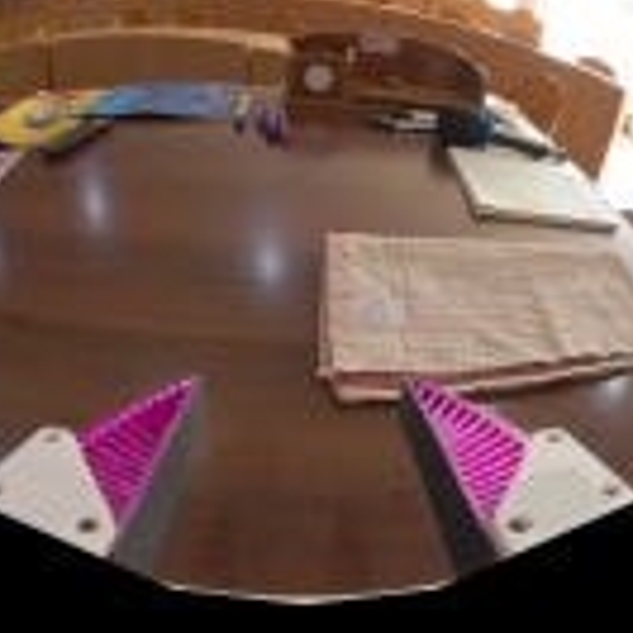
Estimate the distance between the camera and the light folded cloth at (x=525, y=178). [m] Round it.
Answer: 0.56
Does the brown wooden table at (x=107, y=268) lie farther from the camera than the wooden box at (x=383, y=78)?
Answer: nope
At what distance from the camera does the spot at pixel (x=168, y=368) appear (m)? Round it.
Answer: 0.31
The spot at pixel (x=516, y=102) is how far from the camera (m)? Round it.
Answer: 1.85
Camera-to-spot at pixel (x=92, y=154) range (m)? Round it.
Answer: 0.53
